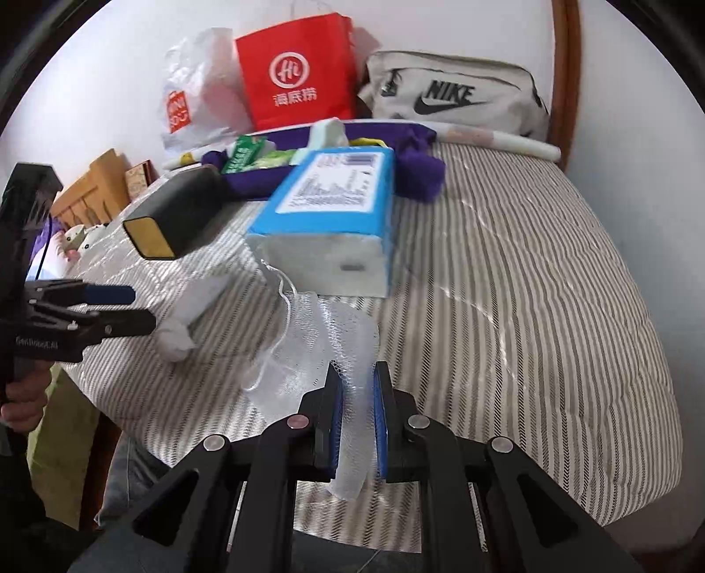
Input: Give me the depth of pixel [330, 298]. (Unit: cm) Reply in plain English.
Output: Pixel [330, 298] lies at roughly 19.3 cm from the camera.
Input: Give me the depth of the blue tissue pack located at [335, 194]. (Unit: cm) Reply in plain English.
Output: The blue tissue pack located at [335, 194] lies at roughly 17.6 cm from the camera.
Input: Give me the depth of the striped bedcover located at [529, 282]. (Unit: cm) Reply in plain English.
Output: The striped bedcover located at [529, 282] lies at roughly 18.9 cm from the camera.
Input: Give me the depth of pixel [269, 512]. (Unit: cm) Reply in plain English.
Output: Pixel [269, 512] lies at roughly 4.2 cm from the camera.
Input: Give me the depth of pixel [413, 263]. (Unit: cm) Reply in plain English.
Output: Pixel [413, 263] lies at roughly 21.2 cm from the camera.
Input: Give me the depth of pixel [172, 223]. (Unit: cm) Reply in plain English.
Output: Pixel [172, 223] lies at roughly 23.5 cm from the camera.
